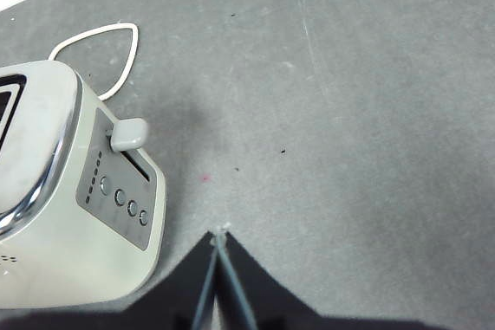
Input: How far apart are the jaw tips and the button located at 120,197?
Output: 196 mm
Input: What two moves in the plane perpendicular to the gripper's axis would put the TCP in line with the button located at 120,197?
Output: left: 83 mm, down: 66 mm
